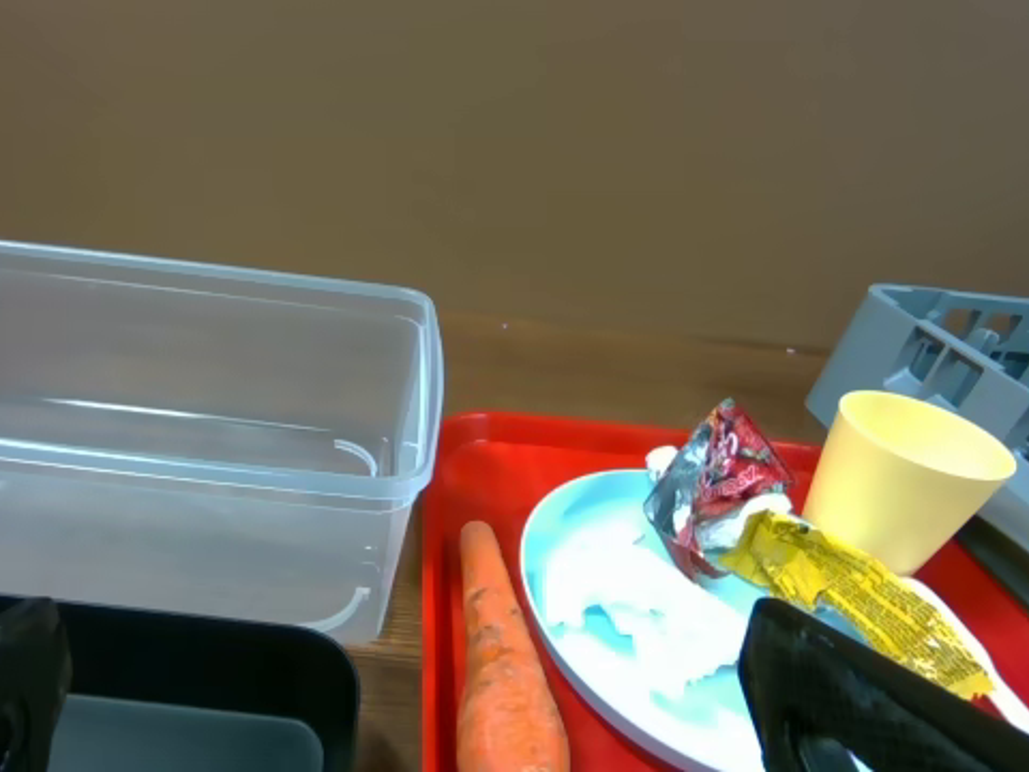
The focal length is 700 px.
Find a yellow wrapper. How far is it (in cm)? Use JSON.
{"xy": [787, 558], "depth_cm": 32.3}
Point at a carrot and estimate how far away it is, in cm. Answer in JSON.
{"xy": [511, 736], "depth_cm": 22.7}
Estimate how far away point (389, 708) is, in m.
0.277
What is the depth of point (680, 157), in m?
0.566
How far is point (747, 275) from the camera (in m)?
0.614
